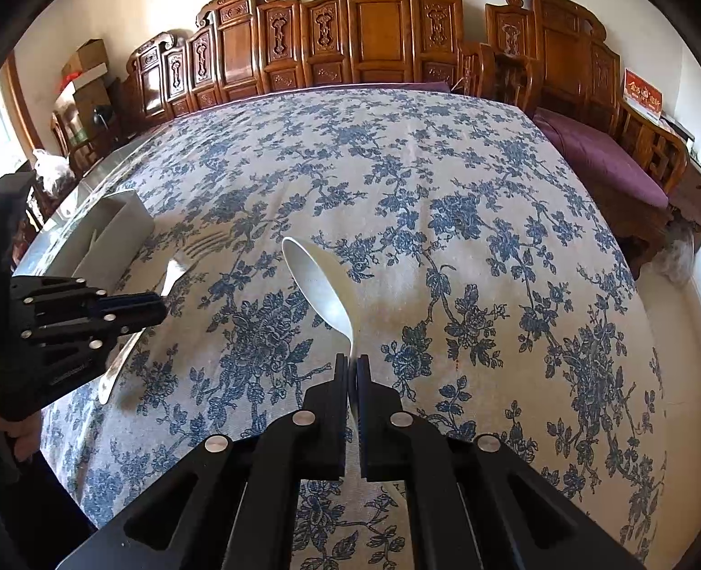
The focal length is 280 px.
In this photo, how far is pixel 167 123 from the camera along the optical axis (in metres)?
1.201

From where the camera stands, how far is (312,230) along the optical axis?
0.756 feet

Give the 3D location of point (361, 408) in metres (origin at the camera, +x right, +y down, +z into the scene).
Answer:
(0.004, 0.041, 0.087)

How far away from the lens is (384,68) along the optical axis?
92.6cm

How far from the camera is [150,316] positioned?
15.7 cm

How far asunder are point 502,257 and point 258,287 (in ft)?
0.618

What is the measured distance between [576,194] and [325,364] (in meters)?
0.345

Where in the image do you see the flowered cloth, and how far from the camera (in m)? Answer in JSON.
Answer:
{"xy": [444, 216], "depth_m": 0.226}

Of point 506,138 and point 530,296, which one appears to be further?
point 506,138

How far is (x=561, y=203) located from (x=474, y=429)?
261mm

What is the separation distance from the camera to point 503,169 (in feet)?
0.896

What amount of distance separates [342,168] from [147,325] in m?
0.245

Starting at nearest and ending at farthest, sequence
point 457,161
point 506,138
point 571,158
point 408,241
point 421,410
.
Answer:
point 421,410 → point 408,241 → point 457,161 → point 506,138 → point 571,158

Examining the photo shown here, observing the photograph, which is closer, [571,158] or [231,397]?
[231,397]

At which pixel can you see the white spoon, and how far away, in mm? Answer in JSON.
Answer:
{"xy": [319, 284], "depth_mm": 153}

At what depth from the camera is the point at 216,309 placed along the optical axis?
0.191 m

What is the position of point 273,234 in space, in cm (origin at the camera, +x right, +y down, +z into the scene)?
(-6.6, -4.3, 23.3)

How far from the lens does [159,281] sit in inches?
8.56

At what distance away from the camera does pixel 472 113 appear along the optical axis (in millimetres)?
402
